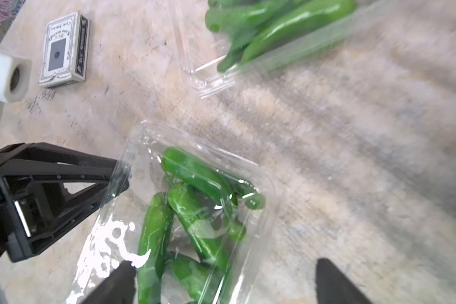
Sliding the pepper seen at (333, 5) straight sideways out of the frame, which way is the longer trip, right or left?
left
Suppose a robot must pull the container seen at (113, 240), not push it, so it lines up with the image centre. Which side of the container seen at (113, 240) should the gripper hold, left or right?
right
